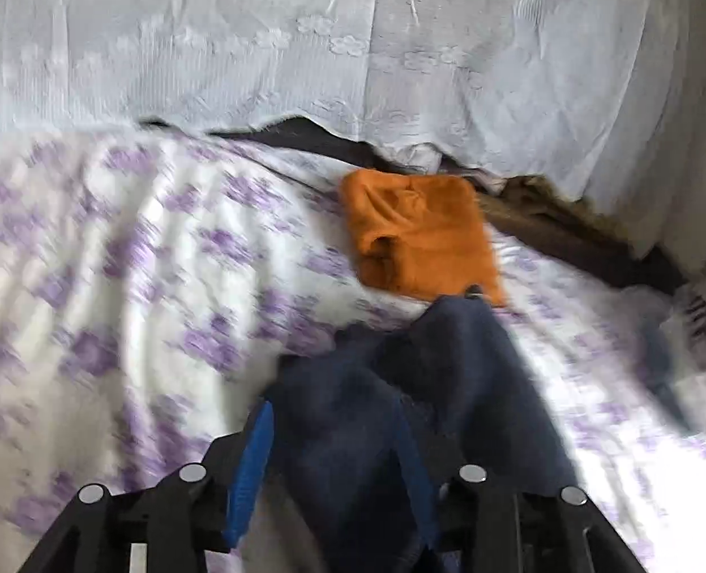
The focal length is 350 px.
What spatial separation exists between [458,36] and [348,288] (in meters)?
0.450

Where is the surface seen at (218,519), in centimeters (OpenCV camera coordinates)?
(-2.9, 5.0, 5.9)

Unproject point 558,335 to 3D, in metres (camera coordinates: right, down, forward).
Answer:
(0.257, 0.054, 0.378)

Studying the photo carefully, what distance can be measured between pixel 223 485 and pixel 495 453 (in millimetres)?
150

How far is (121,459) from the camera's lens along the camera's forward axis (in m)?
0.124

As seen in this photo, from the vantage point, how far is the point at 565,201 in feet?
2.042

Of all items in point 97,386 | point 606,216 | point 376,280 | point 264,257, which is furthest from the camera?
point 606,216

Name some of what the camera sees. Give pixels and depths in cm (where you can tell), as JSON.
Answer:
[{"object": "white lace cover", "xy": [282, 47]}, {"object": "folded orange garment", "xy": [418, 234], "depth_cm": 35.7}, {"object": "dark navy knitted garment", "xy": [395, 404]}, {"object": "purple-flowered bedsheet", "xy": [55, 291], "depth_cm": 18.4}]

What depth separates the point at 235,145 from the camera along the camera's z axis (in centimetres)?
41.6

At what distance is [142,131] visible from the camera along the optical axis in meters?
0.377

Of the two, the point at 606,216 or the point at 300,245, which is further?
the point at 606,216

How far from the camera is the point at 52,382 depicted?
0.139 metres

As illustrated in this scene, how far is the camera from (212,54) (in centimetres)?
39.3

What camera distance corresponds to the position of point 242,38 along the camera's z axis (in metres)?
0.390

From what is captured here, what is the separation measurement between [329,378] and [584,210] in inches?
28.91

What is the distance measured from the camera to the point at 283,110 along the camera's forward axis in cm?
48.3

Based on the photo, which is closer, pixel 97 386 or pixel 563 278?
pixel 97 386

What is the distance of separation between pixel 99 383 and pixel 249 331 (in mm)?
106
